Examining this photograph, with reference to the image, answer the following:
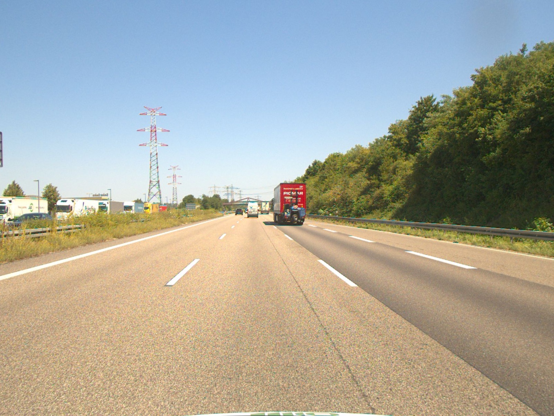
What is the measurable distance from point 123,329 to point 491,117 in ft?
116

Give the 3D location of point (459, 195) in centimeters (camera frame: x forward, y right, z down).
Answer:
(3959, 1281, -87)

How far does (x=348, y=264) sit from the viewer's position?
50.8 feet

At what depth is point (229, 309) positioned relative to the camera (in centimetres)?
857

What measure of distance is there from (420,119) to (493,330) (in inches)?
2428

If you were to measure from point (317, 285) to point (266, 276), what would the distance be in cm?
174

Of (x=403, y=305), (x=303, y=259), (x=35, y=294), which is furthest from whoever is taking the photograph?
(x=303, y=259)

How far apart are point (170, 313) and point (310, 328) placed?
2.17 m

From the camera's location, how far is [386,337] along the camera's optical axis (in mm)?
6804

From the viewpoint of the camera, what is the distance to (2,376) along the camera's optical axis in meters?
5.02

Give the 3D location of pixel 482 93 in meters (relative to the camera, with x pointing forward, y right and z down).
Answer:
(39.81, 14.52, -7.69)

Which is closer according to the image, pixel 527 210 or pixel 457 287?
pixel 457 287

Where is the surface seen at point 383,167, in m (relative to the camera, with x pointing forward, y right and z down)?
(62.83, 11.88, -4.29)

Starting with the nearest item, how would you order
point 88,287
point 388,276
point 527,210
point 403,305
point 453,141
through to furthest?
point 403,305 → point 88,287 → point 388,276 → point 527,210 → point 453,141

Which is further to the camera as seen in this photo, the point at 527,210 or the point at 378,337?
the point at 527,210

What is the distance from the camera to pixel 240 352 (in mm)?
6015

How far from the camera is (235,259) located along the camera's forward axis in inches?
682

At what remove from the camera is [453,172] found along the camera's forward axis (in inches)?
1603

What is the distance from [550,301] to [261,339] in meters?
5.53

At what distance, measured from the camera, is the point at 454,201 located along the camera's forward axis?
40.9 meters

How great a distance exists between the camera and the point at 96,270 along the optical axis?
1380cm

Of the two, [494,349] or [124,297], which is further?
[124,297]

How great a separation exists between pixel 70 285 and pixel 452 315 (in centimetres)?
721
